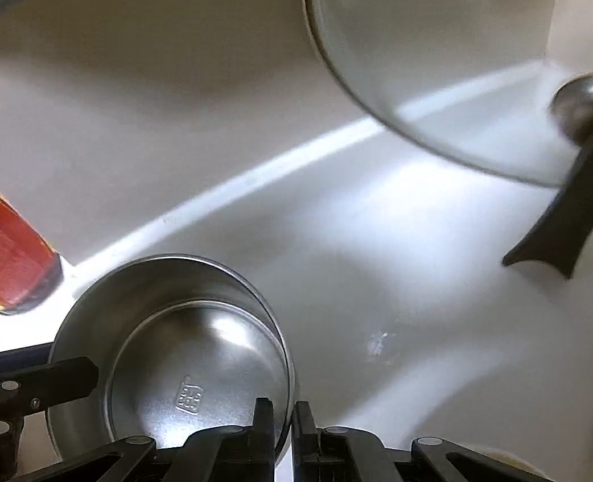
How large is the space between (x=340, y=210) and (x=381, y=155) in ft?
0.238

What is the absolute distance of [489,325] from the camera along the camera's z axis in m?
0.269

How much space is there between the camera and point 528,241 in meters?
0.259

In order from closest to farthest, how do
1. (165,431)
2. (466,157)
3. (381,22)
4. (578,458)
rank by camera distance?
(165,431)
(578,458)
(381,22)
(466,157)

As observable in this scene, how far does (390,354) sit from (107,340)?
18.0 cm

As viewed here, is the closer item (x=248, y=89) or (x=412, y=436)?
(x=412, y=436)

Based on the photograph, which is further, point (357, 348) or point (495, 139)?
point (495, 139)

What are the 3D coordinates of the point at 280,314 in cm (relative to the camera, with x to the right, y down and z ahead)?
(-1.1, 5.1, 29.4)

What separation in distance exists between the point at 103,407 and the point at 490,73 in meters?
0.435

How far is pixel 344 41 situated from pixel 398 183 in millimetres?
126

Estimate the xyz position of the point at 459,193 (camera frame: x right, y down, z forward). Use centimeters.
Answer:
(13.6, -4.3, 33.6)

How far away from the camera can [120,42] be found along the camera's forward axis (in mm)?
210

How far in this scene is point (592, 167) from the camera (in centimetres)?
18.4

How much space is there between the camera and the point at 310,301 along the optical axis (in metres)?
0.297

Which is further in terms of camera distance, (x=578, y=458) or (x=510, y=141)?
(x=510, y=141)

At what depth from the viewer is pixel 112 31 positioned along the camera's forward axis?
202 mm

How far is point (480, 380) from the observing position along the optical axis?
0.248 m

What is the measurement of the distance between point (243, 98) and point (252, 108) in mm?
13

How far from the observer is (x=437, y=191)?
339 mm

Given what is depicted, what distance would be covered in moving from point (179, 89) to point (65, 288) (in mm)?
208

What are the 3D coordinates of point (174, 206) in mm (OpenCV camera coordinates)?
(-93, -28, 318)

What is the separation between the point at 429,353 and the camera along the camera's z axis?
0.264 m

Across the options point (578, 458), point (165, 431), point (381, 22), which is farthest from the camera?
point (381, 22)
